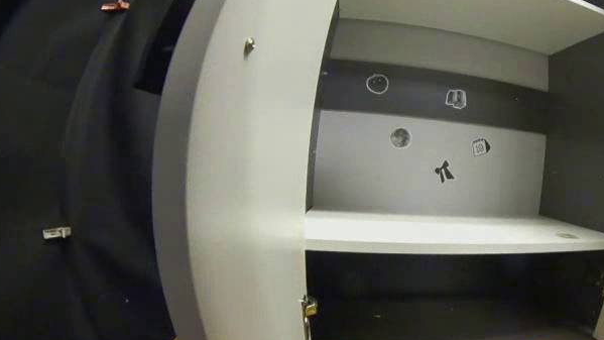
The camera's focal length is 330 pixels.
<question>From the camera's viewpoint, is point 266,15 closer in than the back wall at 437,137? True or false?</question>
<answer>true</answer>
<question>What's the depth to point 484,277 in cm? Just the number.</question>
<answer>56.4</answer>
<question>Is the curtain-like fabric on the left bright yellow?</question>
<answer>No, it's dark, nearly black.</answer>
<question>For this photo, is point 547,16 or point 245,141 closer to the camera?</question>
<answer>point 245,141</answer>
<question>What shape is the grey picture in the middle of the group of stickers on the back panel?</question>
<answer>It is round, like a full moon.</answer>
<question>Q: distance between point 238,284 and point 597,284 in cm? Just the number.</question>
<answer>54.3</answer>
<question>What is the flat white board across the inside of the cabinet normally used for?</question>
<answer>It is a shelf, used for holding or storing things.</answer>
